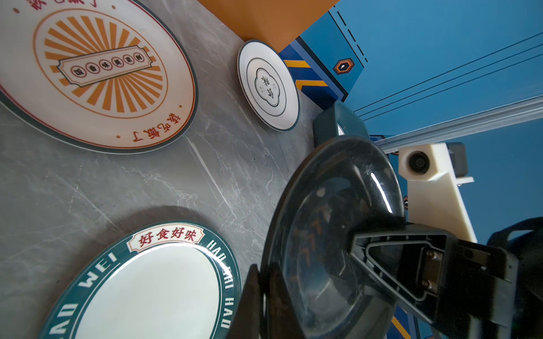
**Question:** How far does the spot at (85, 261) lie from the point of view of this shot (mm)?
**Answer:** It's 170 millimeters away.

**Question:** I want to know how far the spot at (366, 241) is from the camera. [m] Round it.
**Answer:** Close to 0.15 meters.

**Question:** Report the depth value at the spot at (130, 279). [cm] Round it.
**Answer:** Estimated at 18 centimeters.

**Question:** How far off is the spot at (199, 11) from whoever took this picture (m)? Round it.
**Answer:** Somewhere near 0.32 meters.

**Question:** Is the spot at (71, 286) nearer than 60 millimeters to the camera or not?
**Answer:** no

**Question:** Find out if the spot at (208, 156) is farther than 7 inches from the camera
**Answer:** yes

